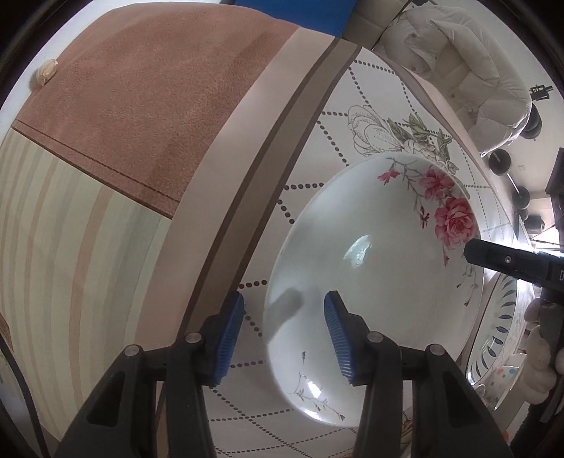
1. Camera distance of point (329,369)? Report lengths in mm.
About 132 millimetres.
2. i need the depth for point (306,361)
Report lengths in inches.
The depth is 5.0 inches.
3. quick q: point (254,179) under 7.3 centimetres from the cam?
no
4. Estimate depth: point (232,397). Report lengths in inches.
5.0 inches, roughly.
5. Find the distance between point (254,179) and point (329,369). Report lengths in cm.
Around 14.0 centimetres, point to point.
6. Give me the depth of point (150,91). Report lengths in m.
It's about 0.112 metres away.
